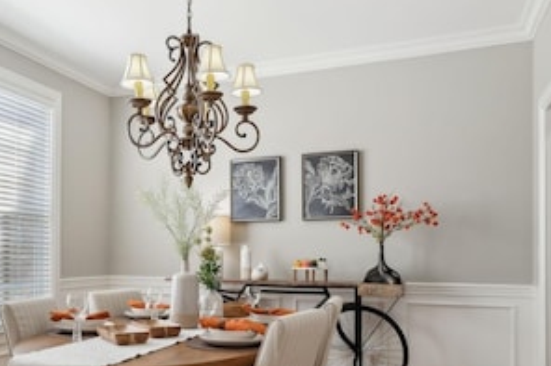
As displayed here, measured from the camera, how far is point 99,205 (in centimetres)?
521

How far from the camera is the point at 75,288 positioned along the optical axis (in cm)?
473

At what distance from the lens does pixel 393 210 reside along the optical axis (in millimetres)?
4520

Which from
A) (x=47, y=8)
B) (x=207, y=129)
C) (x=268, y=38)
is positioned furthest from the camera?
(x=268, y=38)

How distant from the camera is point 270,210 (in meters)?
4.83

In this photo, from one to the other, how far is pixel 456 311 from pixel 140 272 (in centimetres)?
267

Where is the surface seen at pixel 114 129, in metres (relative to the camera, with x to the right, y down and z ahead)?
(-1.55, -0.51, 5.47)

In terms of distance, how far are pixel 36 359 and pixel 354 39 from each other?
3.44 meters

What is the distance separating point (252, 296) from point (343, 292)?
0.73 m

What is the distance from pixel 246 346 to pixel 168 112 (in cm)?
129

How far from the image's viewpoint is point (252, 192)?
490 cm

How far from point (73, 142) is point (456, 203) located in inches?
123

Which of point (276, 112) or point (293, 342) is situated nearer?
point (293, 342)

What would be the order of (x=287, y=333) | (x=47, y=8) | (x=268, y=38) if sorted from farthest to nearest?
1. (x=268, y=38)
2. (x=47, y=8)
3. (x=287, y=333)

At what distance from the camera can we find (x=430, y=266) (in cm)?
447

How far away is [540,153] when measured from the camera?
4.09 meters

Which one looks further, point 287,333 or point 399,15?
point 399,15

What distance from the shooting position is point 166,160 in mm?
5211

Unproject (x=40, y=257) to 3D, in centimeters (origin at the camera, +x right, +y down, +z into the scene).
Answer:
(-188, 59, 436)

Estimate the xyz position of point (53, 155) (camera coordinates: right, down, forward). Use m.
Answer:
(-1.84, -0.23, 4.60)

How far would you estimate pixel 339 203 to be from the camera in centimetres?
469

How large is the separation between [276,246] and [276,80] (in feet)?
4.50
